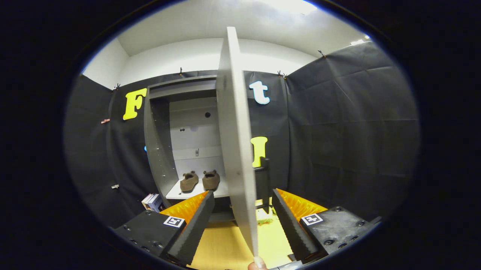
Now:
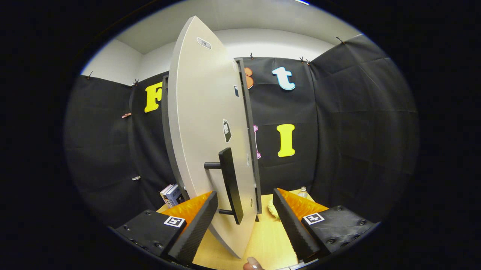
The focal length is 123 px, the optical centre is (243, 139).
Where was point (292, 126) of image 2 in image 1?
[265, 139]
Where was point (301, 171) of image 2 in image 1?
[276, 179]
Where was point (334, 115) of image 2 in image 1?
[305, 127]
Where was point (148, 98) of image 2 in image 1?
[128, 105]
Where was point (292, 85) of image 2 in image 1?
[267, 99]
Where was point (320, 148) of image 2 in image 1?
[292, 158]
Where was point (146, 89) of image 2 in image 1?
[127, 95]
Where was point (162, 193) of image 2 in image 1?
[144, 202]
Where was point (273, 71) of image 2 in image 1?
[250, 85]
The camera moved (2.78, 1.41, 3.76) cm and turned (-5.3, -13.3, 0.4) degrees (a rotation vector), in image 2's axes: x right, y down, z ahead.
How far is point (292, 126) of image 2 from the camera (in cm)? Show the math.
Match in image 1: (265, 139)
Lens distortion: small
With the camera's turn undone = (265, 139) rotated by (5.3, 13.3, -0.4) degrees = (296, 127)
Shift in x = 296 - 292 = 4 px, too small to triangulate
Depth ~ 95.5 cm
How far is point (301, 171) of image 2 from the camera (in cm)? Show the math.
Match in image 1: (276, 179)
Lens distortion: too large to triangulate
Depth ~ 99.2 cm
